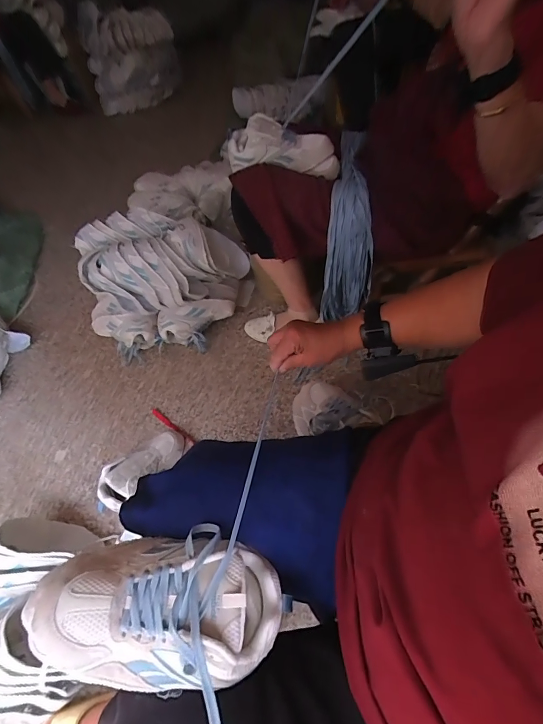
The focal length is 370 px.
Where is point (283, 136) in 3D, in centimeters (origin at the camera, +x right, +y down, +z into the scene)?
(2.6, -48.8, 79.2)

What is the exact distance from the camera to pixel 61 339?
1189 millimetres

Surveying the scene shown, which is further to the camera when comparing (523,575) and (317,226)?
(317,226)

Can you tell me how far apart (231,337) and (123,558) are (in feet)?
2.519

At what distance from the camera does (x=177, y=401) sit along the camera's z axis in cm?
100.7

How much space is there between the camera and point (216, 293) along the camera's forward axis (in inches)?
44.06

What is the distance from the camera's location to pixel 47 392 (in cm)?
106.6

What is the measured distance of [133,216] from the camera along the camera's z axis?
1062 millimetres

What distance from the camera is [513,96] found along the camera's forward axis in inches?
16.07

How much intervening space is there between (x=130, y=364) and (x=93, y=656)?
33.30 inches

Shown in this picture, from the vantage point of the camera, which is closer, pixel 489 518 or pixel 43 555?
pixel 489 518

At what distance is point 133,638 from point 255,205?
0.771 metres

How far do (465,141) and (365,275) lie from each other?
0.313 meters

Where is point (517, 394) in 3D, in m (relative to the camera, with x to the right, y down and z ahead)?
(0.157, 0.021, 0.233)

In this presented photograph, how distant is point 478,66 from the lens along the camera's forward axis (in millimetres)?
386

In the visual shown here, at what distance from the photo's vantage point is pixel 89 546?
788 mm

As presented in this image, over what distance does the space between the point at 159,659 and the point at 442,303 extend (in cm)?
45.2

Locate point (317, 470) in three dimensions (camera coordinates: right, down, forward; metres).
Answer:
(0.052, 0.122, 0.411)

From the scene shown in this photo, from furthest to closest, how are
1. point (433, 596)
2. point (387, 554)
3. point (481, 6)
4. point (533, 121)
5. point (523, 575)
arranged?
point (533, 121) → point (481, 6) → point (387, 554) → point (433, 596) → point (523, 575)

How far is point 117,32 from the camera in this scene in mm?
2040

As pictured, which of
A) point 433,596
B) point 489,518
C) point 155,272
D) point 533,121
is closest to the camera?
point 489,518

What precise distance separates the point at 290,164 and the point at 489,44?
48.9 cm
